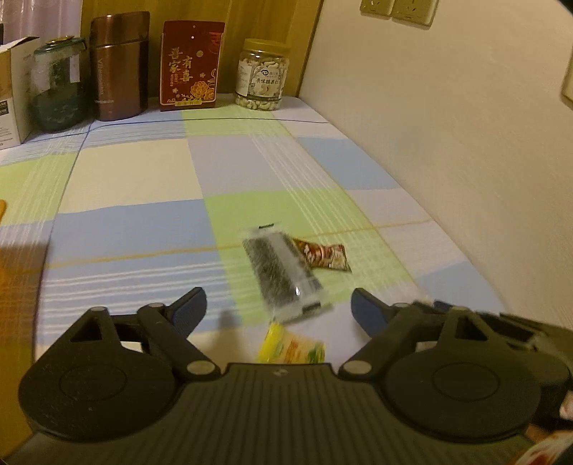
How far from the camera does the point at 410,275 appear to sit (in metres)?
0.251

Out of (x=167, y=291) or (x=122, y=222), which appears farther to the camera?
(x=122, y=222)

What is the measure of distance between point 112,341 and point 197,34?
464mm

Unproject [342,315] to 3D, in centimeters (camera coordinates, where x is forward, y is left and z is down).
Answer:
(20.4, -5.1, 7.2)

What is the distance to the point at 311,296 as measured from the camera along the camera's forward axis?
0.189 meters

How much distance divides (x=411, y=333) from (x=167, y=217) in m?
0.232

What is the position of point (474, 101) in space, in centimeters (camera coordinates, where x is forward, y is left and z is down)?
(24.5, -24.8, -16.0)

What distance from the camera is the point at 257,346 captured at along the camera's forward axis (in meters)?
0.173

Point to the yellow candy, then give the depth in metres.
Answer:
[291,348], 0.168 metres

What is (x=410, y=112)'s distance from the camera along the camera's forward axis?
34.6cm

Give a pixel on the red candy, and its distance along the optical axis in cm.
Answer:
(323,255), 23.0 cm

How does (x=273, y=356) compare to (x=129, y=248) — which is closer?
(x=273, y=356)

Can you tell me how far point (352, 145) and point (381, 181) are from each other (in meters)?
0.111

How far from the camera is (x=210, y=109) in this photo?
45.4cm

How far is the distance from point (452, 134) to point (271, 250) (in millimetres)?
289

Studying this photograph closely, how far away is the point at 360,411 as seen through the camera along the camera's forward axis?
45mm

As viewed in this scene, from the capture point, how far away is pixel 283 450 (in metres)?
0.036

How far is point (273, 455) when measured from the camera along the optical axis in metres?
0.035

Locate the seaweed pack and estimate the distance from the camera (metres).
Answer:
(283,275), 0.198 metres
